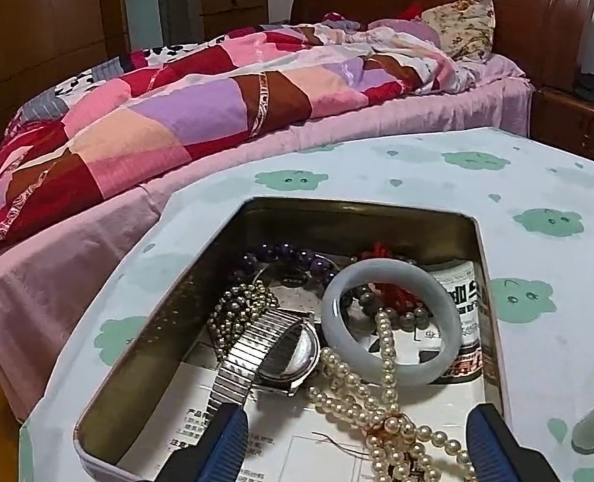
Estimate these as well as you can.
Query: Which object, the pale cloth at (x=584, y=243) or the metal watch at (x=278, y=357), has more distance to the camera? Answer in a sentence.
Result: The pale cloth sits farther back.
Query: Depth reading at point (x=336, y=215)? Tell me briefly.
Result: 25.8 cm.
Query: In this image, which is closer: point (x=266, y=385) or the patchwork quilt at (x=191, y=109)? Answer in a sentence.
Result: That would be point (x=266, y=385).
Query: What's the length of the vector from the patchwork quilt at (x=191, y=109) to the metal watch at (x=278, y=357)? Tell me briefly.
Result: Best guess: 80.1 cm.
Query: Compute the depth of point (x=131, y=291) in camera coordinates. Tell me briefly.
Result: Around 25.8 cm.
